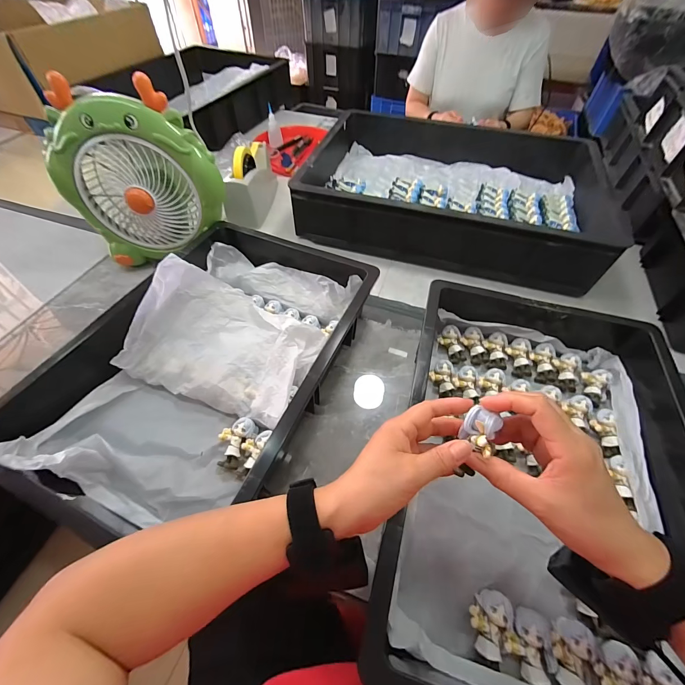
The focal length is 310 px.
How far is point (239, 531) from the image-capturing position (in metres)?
0.228

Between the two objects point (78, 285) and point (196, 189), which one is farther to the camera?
point (78, 285)

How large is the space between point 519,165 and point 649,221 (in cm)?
30.5

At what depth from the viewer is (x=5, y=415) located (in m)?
0.424

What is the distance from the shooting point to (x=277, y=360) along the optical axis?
42.4 centimetres

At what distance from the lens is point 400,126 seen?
790mm

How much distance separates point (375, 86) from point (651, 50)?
1334 mm

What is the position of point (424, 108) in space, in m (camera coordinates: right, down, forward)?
(0.287, -0.826, 1.103)

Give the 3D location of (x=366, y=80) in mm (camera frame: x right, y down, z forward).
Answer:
(154, -1738, 2070)

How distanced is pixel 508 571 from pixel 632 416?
0.840 ft

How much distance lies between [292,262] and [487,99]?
3.180 feet

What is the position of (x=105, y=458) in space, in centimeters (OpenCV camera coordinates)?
(-28.5, 13.9, 37.5)

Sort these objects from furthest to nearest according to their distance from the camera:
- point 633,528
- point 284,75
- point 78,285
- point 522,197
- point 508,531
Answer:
point 284,75 → point 522,197 → point 78,285 → point 508,531 → point 633,528

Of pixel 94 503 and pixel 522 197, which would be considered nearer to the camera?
pixel 94 503

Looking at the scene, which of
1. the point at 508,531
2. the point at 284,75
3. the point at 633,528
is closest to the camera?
the point at 633,528

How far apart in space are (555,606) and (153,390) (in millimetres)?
546

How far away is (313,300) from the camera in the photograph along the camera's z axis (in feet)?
1.692

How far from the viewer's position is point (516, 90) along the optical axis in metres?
0.979

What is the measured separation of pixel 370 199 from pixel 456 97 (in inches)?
32.22

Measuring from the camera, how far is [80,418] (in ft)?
1.389

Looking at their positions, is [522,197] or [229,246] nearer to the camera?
[229,246]

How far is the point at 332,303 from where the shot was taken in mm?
505

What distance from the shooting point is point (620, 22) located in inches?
55.34
